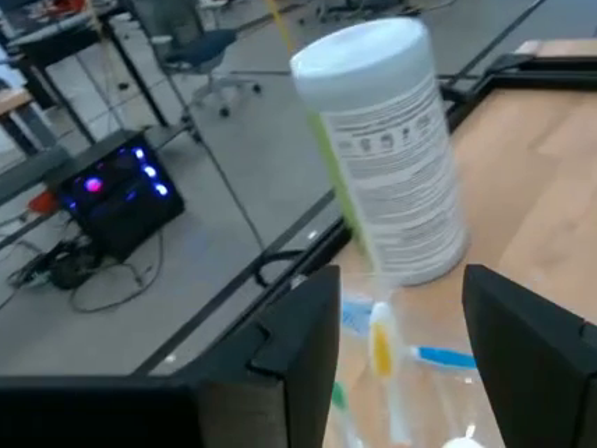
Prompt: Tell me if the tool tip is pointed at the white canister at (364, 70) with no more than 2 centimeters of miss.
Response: no

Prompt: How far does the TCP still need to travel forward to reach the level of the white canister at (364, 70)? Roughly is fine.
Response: 22 centimeters

